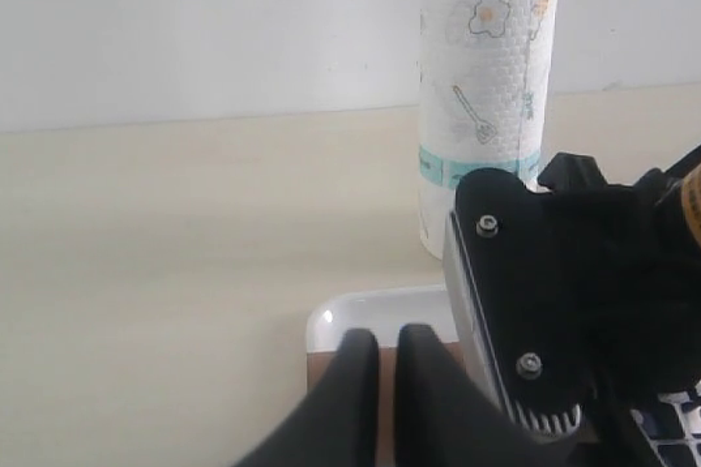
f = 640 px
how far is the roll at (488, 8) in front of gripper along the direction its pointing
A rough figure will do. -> about 0.27 m
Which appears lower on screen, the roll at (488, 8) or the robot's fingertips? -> the robot's fingertips
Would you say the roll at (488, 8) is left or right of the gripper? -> right
